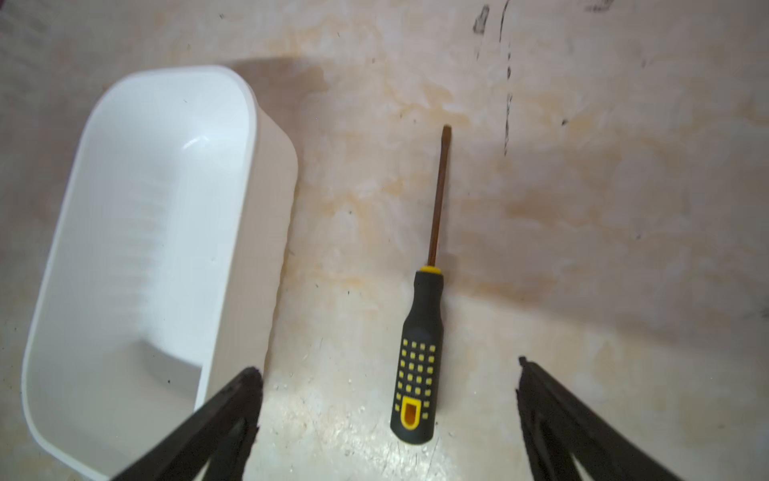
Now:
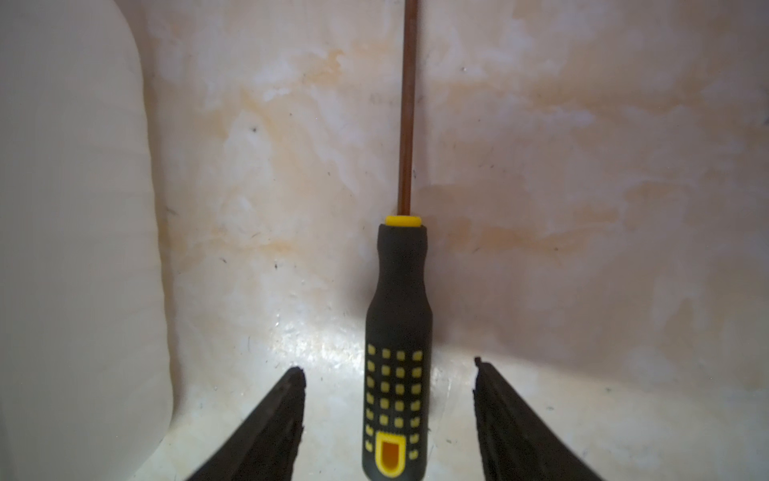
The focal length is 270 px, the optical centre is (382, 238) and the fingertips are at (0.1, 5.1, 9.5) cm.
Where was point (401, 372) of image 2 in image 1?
[421, 357]
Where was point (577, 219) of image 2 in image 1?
[534, 281]
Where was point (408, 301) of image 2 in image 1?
[428, 317]
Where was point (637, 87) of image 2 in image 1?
[564, 211]
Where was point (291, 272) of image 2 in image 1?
[357, 297]
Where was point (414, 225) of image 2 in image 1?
[437, 272]
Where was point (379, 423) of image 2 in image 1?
[405, 391]
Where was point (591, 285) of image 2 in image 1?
[545, 324]
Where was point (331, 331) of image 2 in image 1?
[377, 340]
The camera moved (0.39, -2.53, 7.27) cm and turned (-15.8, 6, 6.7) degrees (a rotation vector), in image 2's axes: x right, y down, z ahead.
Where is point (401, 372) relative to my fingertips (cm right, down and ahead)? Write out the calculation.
In image 1: (421, 357)
Lens distortion: small
Corrected for the turn = (421, 357) rotated by (15.8, -6, -6.7) degrees = (399, 272)
Shift in y = 272 - 372 = -100 px
Pixels from centre = 272 - 238 = 34 px
Depth = (focal length · move down - pixels from centre · move ahead) / shift = (270 · (-2.53) - 34 · 7.27) / (-100) = (-683.1 - 247.18) / (-100) = -930.28 / (-100) = 9.3 cm
Right of the camera ≈ 0.7 cm
Down from the camera ≈ 4.3 cm
From the fingertips = (right, down, depth) - fingertips = (0.7, 4.3, 9.3) - (0.1, 5.1, 9.5) = (0.6, -0.8, -0.2) cm
Between the fingers? yes
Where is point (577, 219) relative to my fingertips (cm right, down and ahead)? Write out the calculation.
In image 1: (534, 281)
Lens distortion: small
Corrected for the turn = (534, 281) rotated by (15.8, -6, -6.7) degrees = (499, 190)
Shift in x = 499 - 577 = -78 px
Pixels from centre = 499 - 382 = 117 px
Depth = (focal length · move right - pixels from centre · move ahead) / shift = (270 · 0.39 - 117 · 7.27) / (-78) = (105.3 - 850.59) / (-78) = -745.29 / (-78) = 9.6 cm
Right of the camera = (x - centre x) · depth / focal length = (577 - 382) · 9.6 / 270 = 6.9 cm
Down from the camera = (y - centre y) · depth / focal length = (219 - 238) · 9.6 / 270 = -0.7 cm
From the fingertips = (right, down, depth) - fingertips = (6.9, -0.7, 9.6) - (0.1, 5.1, 9.5) = (6.8, -5.8, 0.1) cm
Between the fingers? no
